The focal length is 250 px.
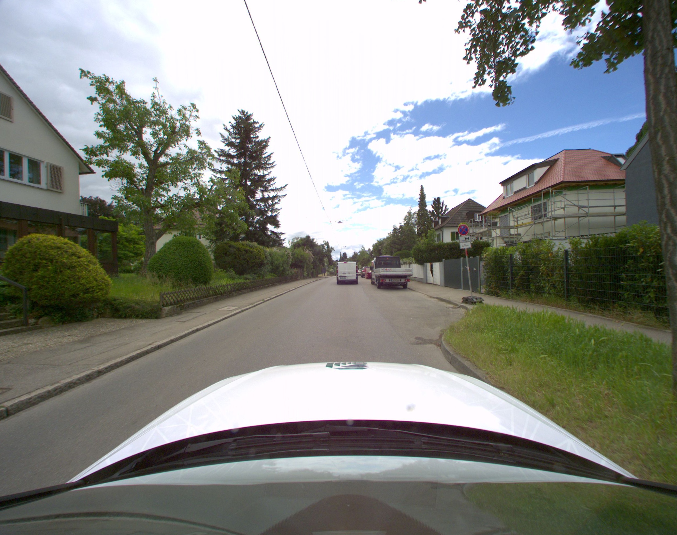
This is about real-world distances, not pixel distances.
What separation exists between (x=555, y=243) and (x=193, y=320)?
19.6 metres

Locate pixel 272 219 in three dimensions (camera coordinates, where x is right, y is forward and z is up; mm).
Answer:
(-7532, 26796, 4912)

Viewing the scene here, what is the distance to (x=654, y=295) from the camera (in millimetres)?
5256

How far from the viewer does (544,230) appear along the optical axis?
801 inches

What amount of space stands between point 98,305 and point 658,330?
43.5ft

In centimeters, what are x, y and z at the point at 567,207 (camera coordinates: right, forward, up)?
(1659, 1875, 427)

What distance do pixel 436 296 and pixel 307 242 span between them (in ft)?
116

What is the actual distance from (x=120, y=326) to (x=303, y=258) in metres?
26.5

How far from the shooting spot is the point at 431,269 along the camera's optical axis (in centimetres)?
1871

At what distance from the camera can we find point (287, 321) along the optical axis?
6938 mm

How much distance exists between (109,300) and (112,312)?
1.34 ft

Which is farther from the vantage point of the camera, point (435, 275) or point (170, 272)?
point (435, 275)

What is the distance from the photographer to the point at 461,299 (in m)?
9.92

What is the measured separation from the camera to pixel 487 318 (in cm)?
488

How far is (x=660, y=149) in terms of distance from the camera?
2086mm

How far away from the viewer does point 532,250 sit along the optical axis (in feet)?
28.6

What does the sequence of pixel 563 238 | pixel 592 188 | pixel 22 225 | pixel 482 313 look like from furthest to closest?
1. pixel 592 188
2. pixel 563 238
3. pixel 22 225
4. pixel 482 313

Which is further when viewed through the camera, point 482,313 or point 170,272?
point 170,272

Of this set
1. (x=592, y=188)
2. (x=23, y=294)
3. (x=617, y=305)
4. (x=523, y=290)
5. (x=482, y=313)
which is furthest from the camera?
(x=592, y=188)

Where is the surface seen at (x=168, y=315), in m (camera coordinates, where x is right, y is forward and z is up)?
(-5.47, 7.94, -1.54)

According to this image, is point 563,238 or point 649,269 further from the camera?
point 563,238

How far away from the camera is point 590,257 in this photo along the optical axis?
6.51m

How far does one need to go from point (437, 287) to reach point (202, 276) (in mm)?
12734
